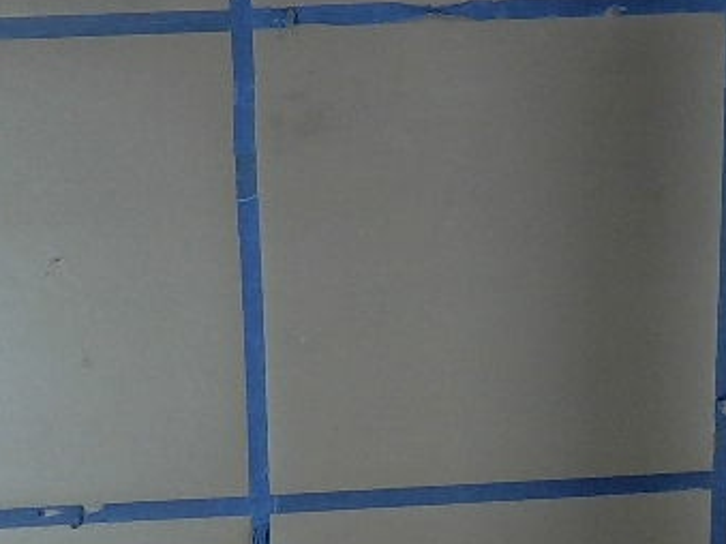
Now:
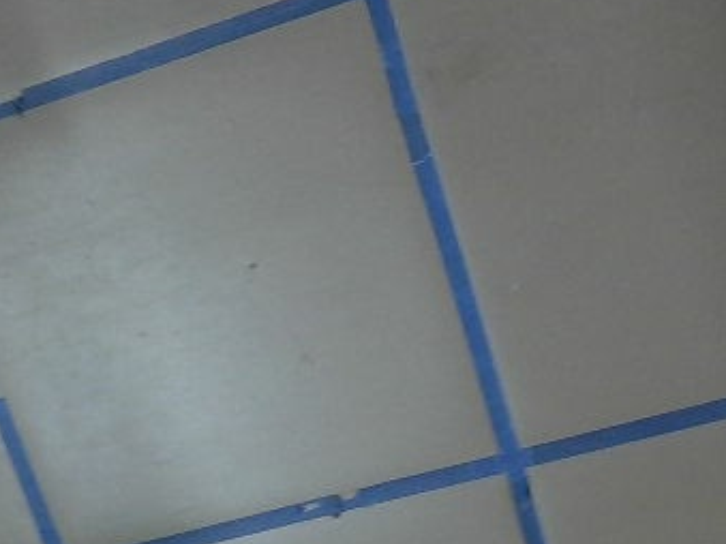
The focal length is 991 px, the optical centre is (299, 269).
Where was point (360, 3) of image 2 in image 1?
[226, 37]
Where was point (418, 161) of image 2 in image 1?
[242, 199]
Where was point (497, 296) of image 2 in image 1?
[284, 345]
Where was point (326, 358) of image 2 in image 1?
[106, 367]
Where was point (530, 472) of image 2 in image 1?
[272, 518]
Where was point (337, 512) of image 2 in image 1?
[76, 523]
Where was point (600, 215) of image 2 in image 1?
[394, 291]
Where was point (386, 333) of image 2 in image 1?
[171, 355]
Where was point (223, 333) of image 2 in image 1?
[8, 318]
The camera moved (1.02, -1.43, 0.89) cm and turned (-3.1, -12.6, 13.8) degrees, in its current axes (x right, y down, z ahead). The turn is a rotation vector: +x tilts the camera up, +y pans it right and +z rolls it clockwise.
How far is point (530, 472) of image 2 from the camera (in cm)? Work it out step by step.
Match in image 1: (272, 518)
Lens distortion: small
With the camera's turn undone = (272, 518) rotated by (3.1, 12.6, -13.8) degrees = (544, 440)
Shift in y = 440 − 472 = -32 px
Pixels from centre = 440 − 269 = 171 px
Depth = (focal length × move down − pixels from centre × move ahead) ÷ shift = (991 × (-1.43) − 171 × 0.89) ÷ (-32) = (-1417.13 − 152.19) ÷ (-32) = -1569.32 ÷ (-32) = 49.0 cm
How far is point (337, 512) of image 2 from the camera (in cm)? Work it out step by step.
Match in image 1: (76, 523)
Lens distortion: small
With the camera's turn undone = (76, 523) rotated by (3.1, 12.6, -13.8) degrees = (355, 481)
Shift in y = 481 − 512 = -31 px
Pixels from centre = 481 − 269 = 212 px
Depth = (focal length × move down − pixels from centre × move ahead) ÷ shift = (991 × (-1.43) − 212 × 0.89) ÷ (-31) = (-1417.13 − 188.68) ÷ (-31) = -1605.81 ÷ (-31) = 51.8 cm
